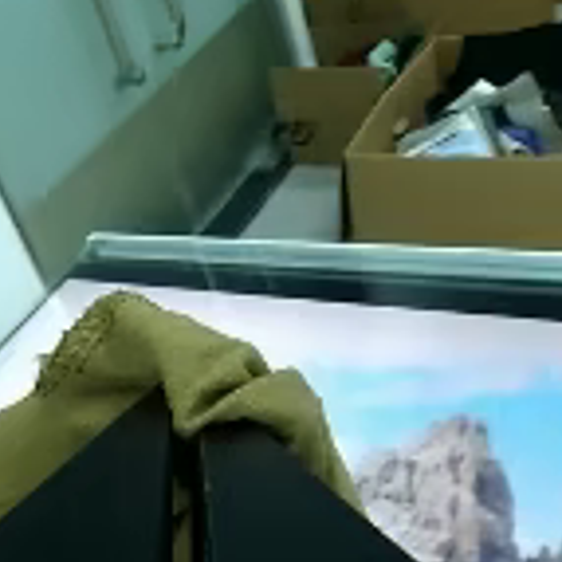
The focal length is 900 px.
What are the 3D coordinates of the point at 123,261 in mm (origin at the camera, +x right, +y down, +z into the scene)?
(-282, -36, 1605)

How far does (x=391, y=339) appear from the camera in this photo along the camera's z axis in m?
1.229

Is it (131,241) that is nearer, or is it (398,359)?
(398,359)

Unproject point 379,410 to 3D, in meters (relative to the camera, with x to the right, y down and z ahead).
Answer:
(0.119, 0.159, 1.116)

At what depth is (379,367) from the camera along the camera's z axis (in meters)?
1.187

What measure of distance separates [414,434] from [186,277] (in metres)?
0.564

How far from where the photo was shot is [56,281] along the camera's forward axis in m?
1.605

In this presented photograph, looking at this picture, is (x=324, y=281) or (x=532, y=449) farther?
(x=324, y=281)

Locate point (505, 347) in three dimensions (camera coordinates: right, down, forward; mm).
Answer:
(277, 84, 1161)

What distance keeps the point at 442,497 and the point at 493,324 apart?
11.92 inches

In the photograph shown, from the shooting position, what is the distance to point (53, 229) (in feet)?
5.251

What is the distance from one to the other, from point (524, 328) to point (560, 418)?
6.83 inches

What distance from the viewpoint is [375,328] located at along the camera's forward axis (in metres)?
1.260

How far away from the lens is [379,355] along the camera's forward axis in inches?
47.57

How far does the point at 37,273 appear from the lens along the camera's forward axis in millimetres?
1552

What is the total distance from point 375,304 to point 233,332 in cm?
20.9

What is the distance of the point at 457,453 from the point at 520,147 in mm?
768

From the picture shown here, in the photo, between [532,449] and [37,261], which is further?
[37,261]

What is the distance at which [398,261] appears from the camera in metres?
1.362

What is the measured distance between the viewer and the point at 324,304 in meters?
1.341

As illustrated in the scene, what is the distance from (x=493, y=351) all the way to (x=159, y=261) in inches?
25.21
